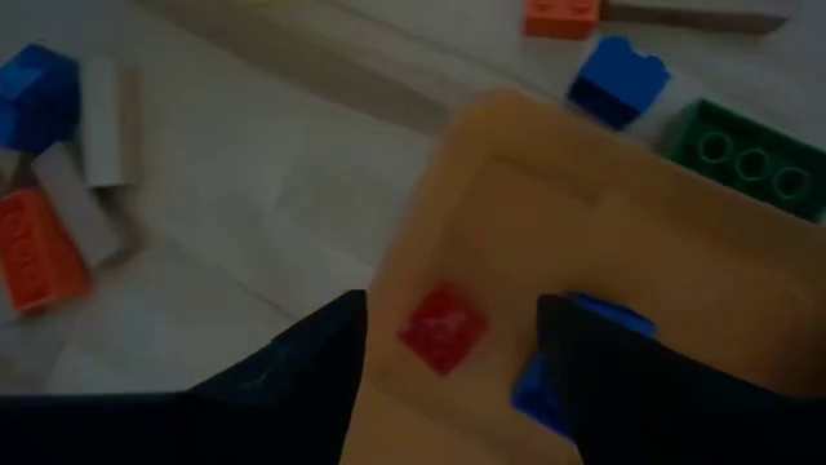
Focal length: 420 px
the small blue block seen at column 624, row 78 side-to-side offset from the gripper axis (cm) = right by 7.6
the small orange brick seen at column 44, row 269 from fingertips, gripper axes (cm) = left by 22.4, down by 4.6, forward by 12.0
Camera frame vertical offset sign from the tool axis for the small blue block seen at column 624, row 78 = up
